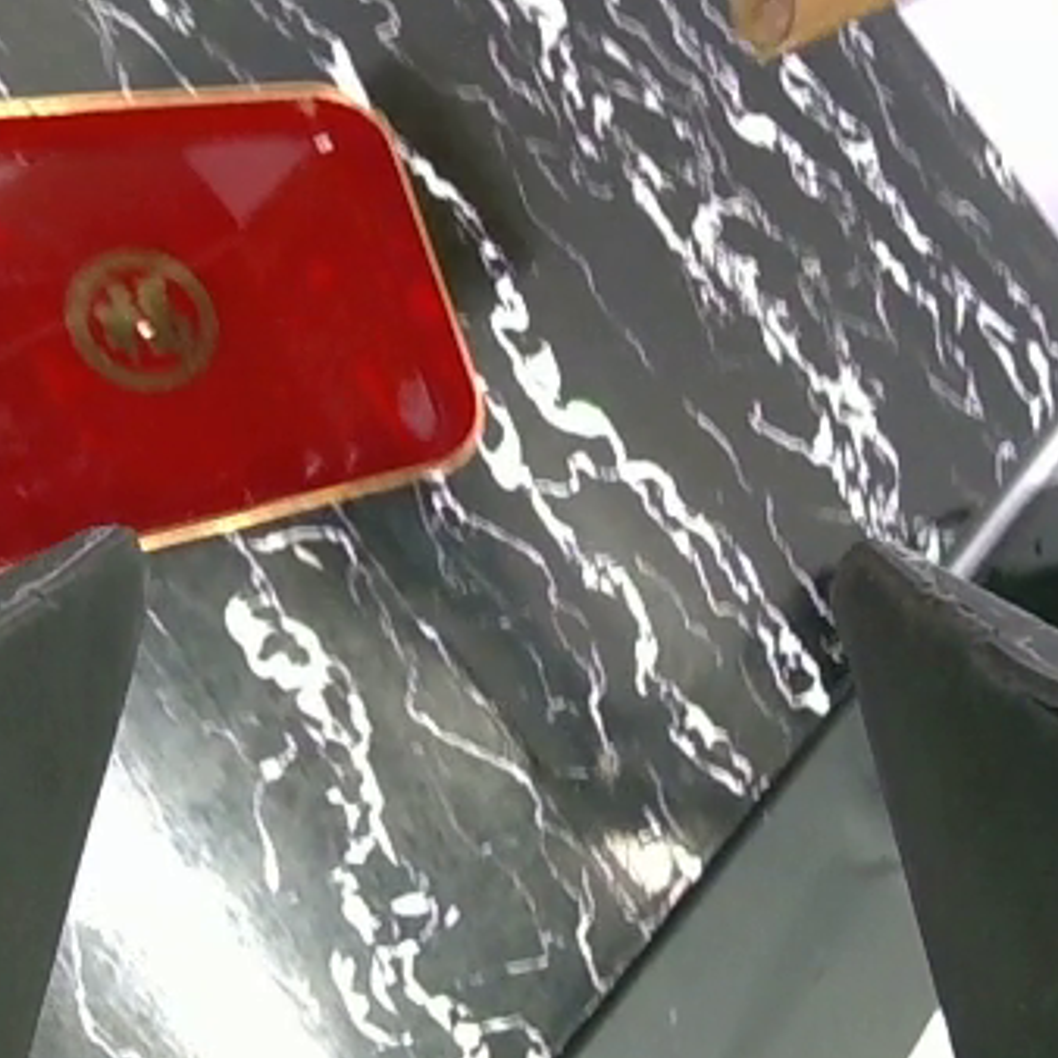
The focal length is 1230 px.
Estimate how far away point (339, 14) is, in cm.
54.9
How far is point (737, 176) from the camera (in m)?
0.641
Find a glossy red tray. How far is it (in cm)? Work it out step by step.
Pixel: (158, 314)
Edge pixels: (63, 100), (166, 542)
Span in the image = sqrt((166 - 63)**2 + (542 - 100)**2) = 454 px
True span ~ 16.8 cm
Depth = focal length * true span / span in the image = 1230 * 16.8 / 454 = 45.5 cm
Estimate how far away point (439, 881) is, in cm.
44.3
